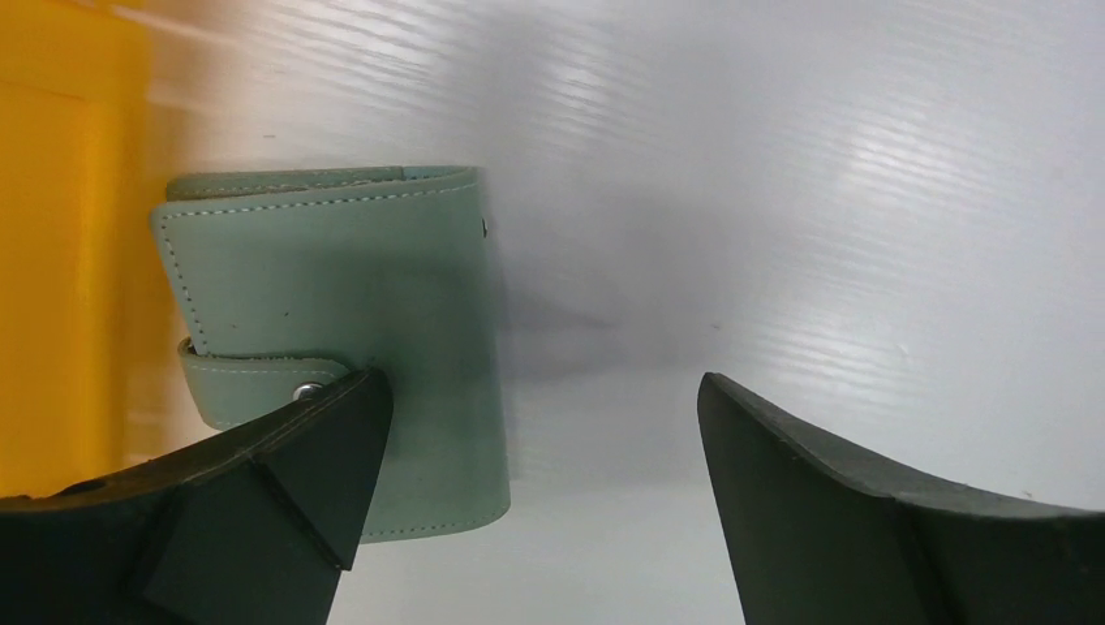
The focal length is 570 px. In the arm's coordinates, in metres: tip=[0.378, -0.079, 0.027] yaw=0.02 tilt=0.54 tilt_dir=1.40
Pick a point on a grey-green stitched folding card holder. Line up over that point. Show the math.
Grey-green stitched folding card holder: pixel (340, 287)
Spot straight below the gripper: (537, 351)
Error right in the image ≈ -0.047 m
Error up in the image ≈ 0.028 m
Image right, in the arm's axes = (cos(yaw), sin(yaw)) = (cos(0.02), sin(0.02)) = (1.000, 0.020)
Image up, in the arm's axes = (-sin(yaw), cos(yaw)) = (-0.020, 1.000)
Move = error right × image right + error up × image up = -0.047 × (1.000, 0.020) + 0.028 × (-0.020, 1.000) = (-0.048, 0.027) m
Target = tip + move = (0.378, -0.079) + (-0.048, 0.027) = (0.330, -0.052) m
Distance to move = √((-0.048)² + 0.027²) = 0.055 m
Lined up before moving (within 0.02 m)? 0.055 ≥ 0.02, so no
